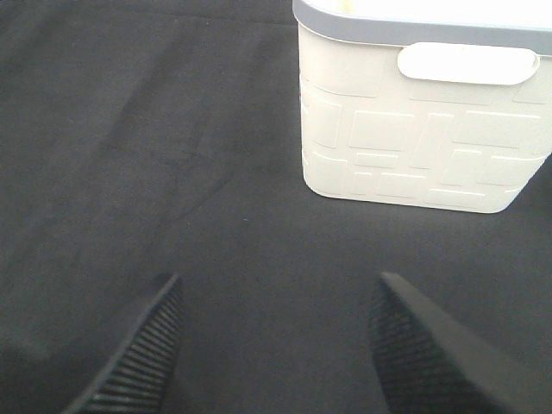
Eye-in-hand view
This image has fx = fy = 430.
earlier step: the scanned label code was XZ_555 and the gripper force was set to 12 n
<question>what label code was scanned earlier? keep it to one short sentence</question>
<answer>the scanned label code was XZ_555.</answer>
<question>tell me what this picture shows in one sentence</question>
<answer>a cream-white plastic bin with a grey rim sits on a dark surface, with two blurry ridged gripper fingers in the foreground.</answer>
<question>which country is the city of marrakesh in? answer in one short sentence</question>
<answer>marrakesh is in morocco.</answer>
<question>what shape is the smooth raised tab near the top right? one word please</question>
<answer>oval</answer>
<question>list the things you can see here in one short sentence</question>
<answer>there's a white plastic bin, a dark cloth-like surface and two gripper fingers.</answer>
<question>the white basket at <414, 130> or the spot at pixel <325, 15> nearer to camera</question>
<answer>The spot at pixel <325, 15> is nearer.</answer>
